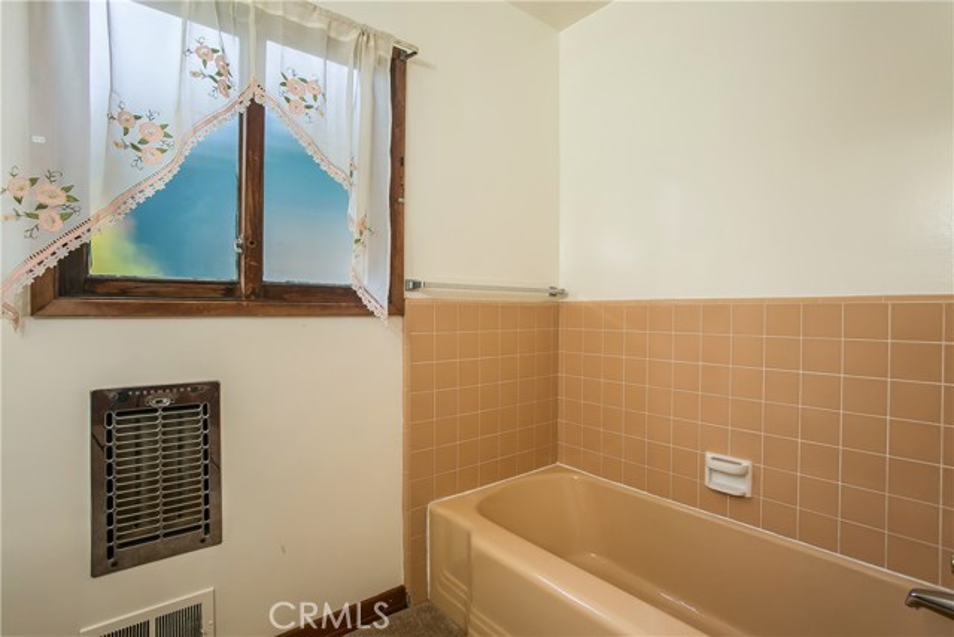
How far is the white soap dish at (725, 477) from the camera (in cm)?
163.6
